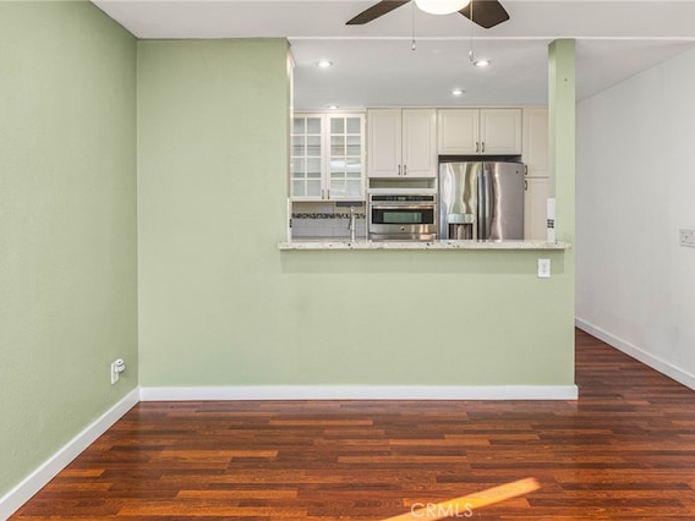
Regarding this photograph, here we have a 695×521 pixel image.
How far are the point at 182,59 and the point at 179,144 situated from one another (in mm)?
521

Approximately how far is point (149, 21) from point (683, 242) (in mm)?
3649

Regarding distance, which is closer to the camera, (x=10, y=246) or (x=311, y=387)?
(x=10, y=246)

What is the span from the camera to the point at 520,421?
331 cm

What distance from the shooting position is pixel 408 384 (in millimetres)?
3732

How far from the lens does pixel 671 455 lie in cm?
280

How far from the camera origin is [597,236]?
5392 mm

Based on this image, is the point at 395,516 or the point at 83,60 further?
the point at 83,60

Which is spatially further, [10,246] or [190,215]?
[190,215]

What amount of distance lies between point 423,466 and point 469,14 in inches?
82.3

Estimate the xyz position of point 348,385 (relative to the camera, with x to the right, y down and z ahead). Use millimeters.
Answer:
(4, 791, 3743)

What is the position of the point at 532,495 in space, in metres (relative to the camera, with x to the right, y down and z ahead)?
(0.76, 0.96, 2.41)

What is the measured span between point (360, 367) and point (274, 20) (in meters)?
2.11

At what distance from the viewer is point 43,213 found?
8.41 feet

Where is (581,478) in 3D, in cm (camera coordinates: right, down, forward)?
(102, 95, 256)

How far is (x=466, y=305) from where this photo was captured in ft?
12.2

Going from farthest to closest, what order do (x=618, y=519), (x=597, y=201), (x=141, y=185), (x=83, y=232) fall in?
(x=597, y=201), (x=141, y=185), (x=83, y=232), (x=618, y=519)

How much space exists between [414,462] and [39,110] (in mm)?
2263

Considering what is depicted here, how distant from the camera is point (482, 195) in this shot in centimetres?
571

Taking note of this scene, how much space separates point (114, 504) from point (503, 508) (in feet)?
5.05

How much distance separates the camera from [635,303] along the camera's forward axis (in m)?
4.70

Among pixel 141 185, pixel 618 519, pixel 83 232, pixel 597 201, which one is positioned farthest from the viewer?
pixel 597 201

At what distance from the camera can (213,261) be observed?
146 inches
